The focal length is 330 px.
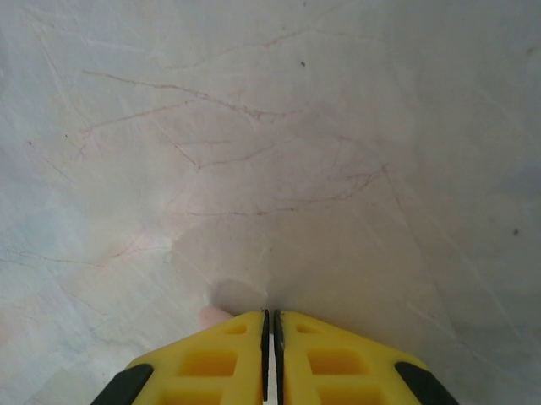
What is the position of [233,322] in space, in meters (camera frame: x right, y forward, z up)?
(-0.008, 0.081, -0.029)

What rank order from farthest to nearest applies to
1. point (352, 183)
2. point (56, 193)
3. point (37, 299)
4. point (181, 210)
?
point (37, 299) > point (56, 193) > point (181, 210) > point (352, 183)

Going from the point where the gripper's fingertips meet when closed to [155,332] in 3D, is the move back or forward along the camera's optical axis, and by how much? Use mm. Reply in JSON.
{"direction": "forward", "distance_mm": 33}

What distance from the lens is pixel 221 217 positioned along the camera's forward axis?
0.087 m

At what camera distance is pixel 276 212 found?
0.079 m

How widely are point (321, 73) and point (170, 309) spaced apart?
0.302ft

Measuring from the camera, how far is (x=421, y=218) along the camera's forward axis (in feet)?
0.209

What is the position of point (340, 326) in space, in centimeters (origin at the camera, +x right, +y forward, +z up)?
(1.9, 8.3, -3.1)

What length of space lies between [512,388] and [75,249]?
0.142m

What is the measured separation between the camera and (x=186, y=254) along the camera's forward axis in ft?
0.328

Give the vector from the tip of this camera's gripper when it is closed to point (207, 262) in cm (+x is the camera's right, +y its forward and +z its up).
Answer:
(-1.9, 0.4, 1.8)

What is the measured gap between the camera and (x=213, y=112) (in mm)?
76

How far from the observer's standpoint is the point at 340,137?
0.065 meters

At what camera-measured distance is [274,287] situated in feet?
0.290

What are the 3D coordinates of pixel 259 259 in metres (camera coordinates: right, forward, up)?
(-0.002, 0.087, -0.015)

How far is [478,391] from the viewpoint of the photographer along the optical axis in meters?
0.072

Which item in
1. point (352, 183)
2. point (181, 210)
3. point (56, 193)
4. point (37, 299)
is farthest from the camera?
point (37, 299)

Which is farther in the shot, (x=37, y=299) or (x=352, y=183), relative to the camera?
(x=37, y=299)

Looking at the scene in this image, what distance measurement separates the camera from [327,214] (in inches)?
2.87

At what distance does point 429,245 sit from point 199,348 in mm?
51

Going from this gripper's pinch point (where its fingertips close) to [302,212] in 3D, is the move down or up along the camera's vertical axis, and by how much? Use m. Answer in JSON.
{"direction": "up", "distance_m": 0.033}

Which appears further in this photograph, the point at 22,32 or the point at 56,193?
the point at 56,193

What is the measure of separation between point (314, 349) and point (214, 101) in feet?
0.190

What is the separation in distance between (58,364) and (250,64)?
0.209 metres

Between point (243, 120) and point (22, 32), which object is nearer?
point (243, 120)

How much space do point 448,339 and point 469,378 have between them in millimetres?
11

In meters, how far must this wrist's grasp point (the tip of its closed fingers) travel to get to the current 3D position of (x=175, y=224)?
0.041
